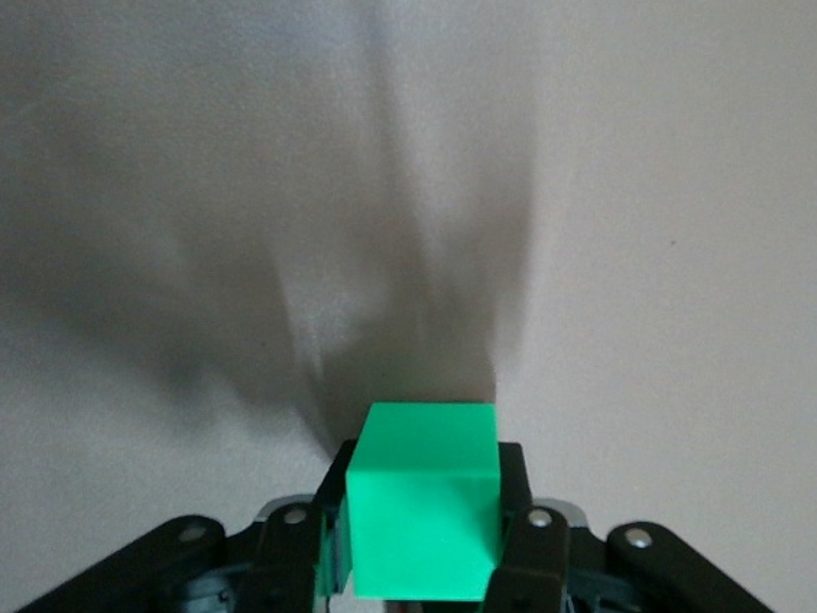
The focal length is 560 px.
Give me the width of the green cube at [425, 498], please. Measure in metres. It measures about 0.033 m.
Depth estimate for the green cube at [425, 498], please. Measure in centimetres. It's roughly 12.2 cm from the lens.
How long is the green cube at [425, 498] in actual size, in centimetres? I make the green cube at [425, 498] about 4.8 cm.
